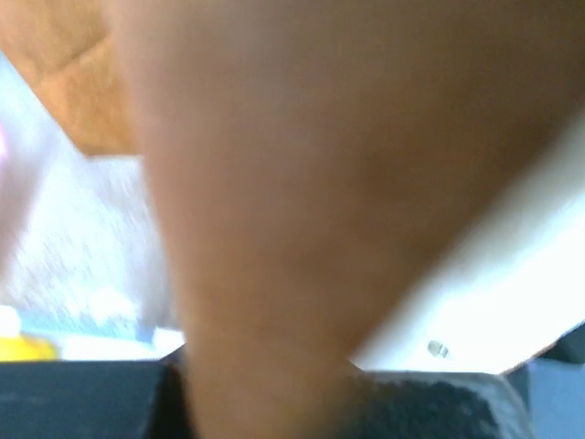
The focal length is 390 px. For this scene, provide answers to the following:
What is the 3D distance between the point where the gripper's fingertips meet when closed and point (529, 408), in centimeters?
42.9

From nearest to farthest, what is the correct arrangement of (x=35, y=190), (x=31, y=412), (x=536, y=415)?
(x=31, y=412)
(x=35, y=190)
(x=536, y=415)

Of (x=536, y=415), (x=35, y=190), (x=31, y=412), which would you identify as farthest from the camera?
(x=536, y=415)

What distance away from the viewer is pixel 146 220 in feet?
1.141

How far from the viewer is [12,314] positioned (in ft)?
0.745

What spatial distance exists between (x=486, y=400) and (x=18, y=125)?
0.402 meters

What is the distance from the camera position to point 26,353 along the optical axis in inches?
10.03

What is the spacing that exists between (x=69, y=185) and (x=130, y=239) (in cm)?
6.8

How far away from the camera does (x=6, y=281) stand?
297 mm

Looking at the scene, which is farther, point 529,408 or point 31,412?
point 529,408

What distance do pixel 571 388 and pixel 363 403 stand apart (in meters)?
0.561

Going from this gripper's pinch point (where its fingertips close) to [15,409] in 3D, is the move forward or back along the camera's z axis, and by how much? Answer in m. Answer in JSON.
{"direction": "back", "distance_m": 0.117}

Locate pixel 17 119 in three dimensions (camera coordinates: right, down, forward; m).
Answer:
(-0.235, -0.086, 0.333)

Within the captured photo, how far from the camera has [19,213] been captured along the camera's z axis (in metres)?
0.313

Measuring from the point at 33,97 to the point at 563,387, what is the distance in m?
0.631

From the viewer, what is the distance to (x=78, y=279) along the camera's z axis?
0.315m

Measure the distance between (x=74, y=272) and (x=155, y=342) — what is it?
0.373 ft

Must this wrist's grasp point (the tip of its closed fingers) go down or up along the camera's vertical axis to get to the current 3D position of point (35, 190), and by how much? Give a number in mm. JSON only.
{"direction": "up", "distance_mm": 49}

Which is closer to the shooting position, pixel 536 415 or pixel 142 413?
pixel 142 413

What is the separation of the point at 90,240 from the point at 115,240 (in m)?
0.019

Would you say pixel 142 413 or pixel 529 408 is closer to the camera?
pixel 142 413

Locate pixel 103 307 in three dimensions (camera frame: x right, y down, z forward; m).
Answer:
(-0.153, 0.072, 0.316)

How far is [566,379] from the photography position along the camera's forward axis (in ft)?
1.493

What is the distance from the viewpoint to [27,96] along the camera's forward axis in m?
0.341

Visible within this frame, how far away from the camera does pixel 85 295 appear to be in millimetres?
314

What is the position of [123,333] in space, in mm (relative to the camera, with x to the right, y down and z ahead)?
(-110, 74, 254)

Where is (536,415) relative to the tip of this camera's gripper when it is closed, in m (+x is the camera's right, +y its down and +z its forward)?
(0.277, 0.191, 0.279)
